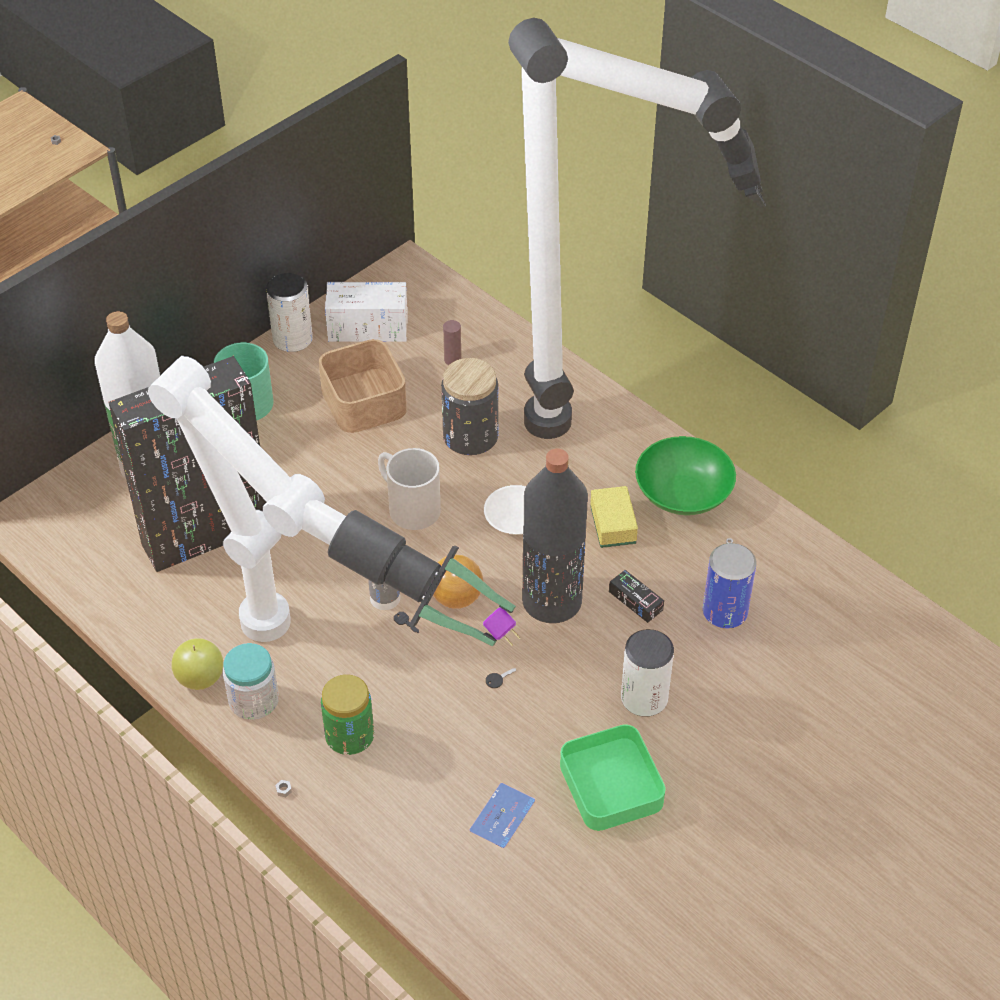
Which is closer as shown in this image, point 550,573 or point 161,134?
point 550,573

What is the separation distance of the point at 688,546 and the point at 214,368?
0.751 metres

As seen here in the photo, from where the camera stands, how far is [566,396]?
2.831 meters

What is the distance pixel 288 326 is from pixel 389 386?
19.1cm

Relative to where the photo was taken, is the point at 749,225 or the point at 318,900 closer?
the point at 318,900

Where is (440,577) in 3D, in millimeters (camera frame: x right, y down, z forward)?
(-75, 97, 2301)

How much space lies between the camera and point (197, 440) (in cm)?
237.1

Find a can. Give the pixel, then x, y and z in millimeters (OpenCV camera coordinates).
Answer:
(289, 312), at (-338, -301, 2941)

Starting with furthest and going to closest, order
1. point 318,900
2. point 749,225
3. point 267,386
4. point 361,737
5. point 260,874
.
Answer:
1. point 749,225
2. point 318,900
3. point 267,386
4. point 361,737
5. point 260,874

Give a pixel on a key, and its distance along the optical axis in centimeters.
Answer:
(497, 679), 258.2 centimeters

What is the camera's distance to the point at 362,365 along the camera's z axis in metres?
2.969

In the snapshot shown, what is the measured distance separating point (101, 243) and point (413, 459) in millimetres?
554

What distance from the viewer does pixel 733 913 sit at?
2.348 metres

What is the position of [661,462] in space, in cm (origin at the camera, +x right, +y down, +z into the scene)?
(25.0, -5.8, 283.3)

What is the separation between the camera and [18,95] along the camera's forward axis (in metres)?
3.342

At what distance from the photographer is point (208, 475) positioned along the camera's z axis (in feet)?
7.910

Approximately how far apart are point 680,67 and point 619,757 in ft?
5.571

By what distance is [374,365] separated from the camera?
2.979 meters

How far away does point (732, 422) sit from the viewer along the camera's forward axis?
390.2 centimetres
